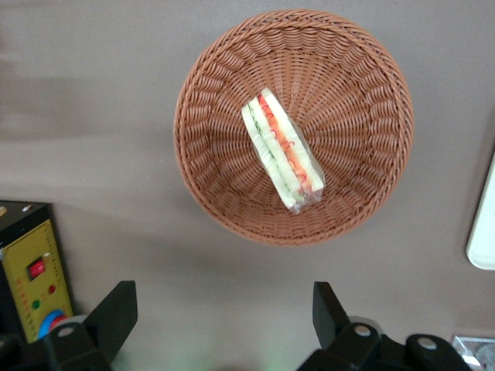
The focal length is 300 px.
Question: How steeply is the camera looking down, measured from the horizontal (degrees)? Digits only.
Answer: 69

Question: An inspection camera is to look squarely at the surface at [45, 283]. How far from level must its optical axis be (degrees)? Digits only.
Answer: 0

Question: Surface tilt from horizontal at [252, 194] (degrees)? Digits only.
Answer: 4

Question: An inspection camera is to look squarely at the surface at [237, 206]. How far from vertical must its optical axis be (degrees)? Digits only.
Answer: 60

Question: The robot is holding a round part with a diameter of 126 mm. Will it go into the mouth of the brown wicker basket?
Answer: yes

